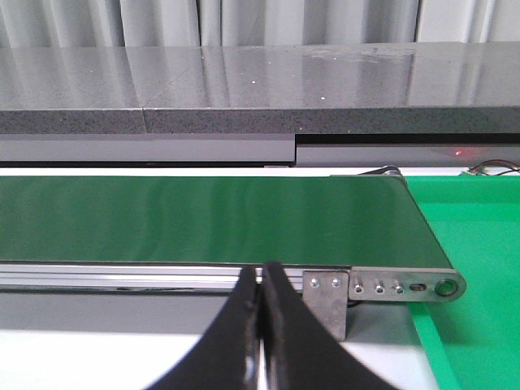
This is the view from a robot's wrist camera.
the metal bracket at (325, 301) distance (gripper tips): 20 cm
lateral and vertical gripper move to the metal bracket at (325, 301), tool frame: right by 5 cm, down by 12 cm
